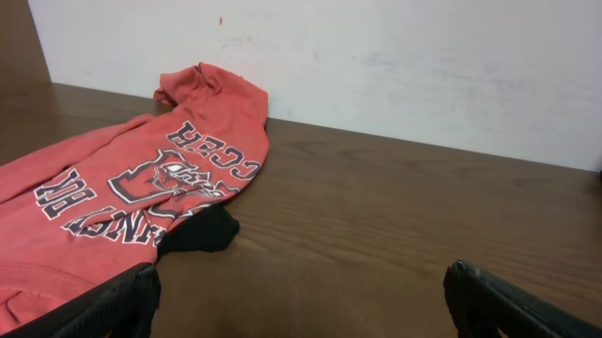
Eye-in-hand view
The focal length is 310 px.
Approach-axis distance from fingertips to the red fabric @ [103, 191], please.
200 millimeters.
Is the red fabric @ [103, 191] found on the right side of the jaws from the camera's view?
No.
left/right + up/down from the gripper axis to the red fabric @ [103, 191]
206 millimeters left / 86 millimeters down.
